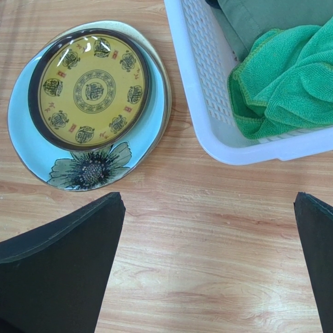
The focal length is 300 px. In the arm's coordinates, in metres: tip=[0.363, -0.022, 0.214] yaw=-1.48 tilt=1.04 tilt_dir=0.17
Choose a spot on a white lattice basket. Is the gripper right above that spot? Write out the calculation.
White lattice basket: at (195, 104)
Going straight down, the gripper lands at: (236, 206)
Offset right in the image ~ -0.025 m
Offset up in the image ~ 0.084 m
Image right, in the arm's axes = (cos(yaw), sin(yaw)) = (cos(-1.48), sin(-1.48)) = (0.091, -0.996)
Image up, in the arm's axes = (-sin(yaw), cos(yaw)) = (0.996, 0.091)
Move = offset right * image right + offset up * image up = -0.025 * (0.091, -0.996) + 0.084 * (0.996, 0.091) = (0.081, 0.033) m
New position = tip + move = (0.363, -0.022) + (0.081, 0.033) = (0.444, 0.011) m
Length of the move = sqrt(0.081**2 + 0.033**2) = 0.087 m
Lined up (within 0.02 m)? 0.087 >= 0.02, so no
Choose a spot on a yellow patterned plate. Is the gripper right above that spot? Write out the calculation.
Yellow patterned plate: at (91, 89)
Going straight down, the gripper lands at: (236, 206)
Offset right in the image ~ -0.169 m
Offset up in the image ~ 0.142 m
Image right, in the arm's axes = (cos(yaw), sin(yaw)) = (cos(-1.48), sin(-1.48)) = (0.091, -0.996)
Image up, in the arm's axes = (-sin(yaw), cos(yaw)) = (0.996, 0.091)
Move = offset right * image right + offset up * image up = -0.169 * (0.091, -0.996) + 0.142 * (0.996, 0.091) = (0.126, 0.181) m
New position = tip + move = (0.363, -0.022) + (0.126, 0.181) = (0.489, 0.159) m
Length of the move = sqrt(0.126**2 + 0.181**2) = 0.221 m
Lined up (within 0.02 m)? 0.221 >= 0.02, so no
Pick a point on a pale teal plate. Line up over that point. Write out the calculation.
Pale teal plate: at (25, 142)
Going straight down, the gripper lands at: (236, 206)
Offset right in the image ~ -0.247 m
Offset up in the image ~ 0.078 m
Image right, in the arm's axes = (cos(yaw), sin(yaw)) = (cos(-1.48), sin(-1.48)) = (0.091, -0.996)
Image up, in the arm's axes = (-sin(yaw), cos(yaw)) = (0.996, 0.091)
Move = offset right * image right + offset up * image up = -0.247 * (0.091, -0.996) + 0.078 * (0.996, 0.091) = (0.055, 0.253) m
New position = tip + move = (0.363, -0.022) + (0.055, 0.253) = (0.418, 0.231) m
Length of the move = sqrt(0.055**2 + 0.253**2) = 0.259 m
Lined up before the move (within 0.02 m)? 0.259 >= 0.02, so no
